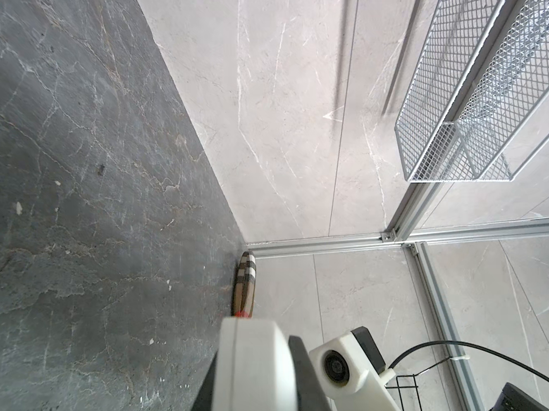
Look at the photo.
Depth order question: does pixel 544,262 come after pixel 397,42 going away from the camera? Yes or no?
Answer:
Yes
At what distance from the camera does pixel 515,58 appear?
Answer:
0.344 metres
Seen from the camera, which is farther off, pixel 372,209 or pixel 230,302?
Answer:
Pixel 372,209
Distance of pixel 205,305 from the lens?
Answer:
0.377 metres
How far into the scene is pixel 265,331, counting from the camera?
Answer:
0.068 metres
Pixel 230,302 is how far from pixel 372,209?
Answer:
0.403 metres
